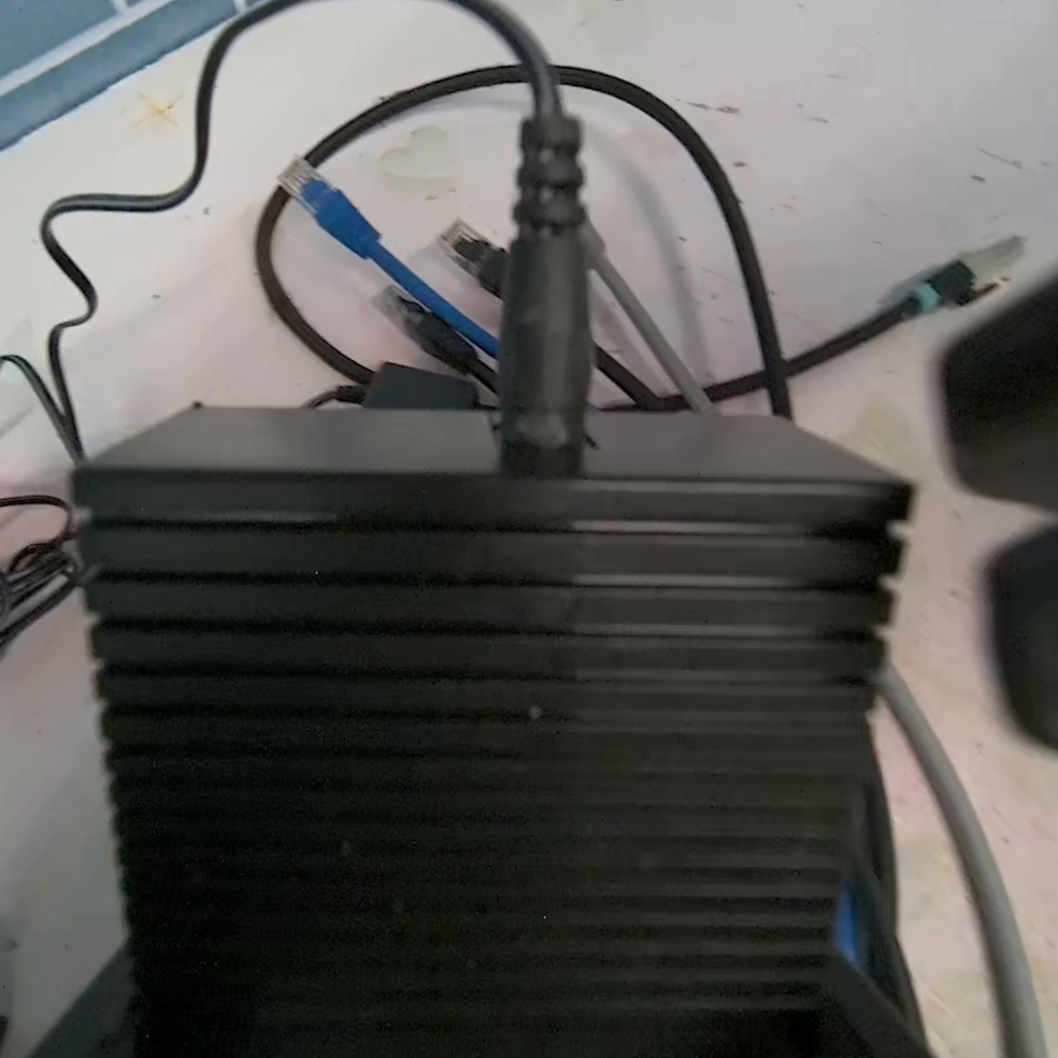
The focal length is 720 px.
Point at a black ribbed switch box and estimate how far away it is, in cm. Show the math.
Pixel: (484, 713)
Edges: (106, 737), (868, 739)
Apparent size = √((868 - 106)² + (739 - 737)²) = 762 px
Physical size ≈ 6.2 cm
Distance from the camera = focal length · physical size / apparent size = 720 · 6.2 / 762 = 5.9 cm
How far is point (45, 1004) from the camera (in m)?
0.190
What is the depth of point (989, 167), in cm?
29.1
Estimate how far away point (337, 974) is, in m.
0.064
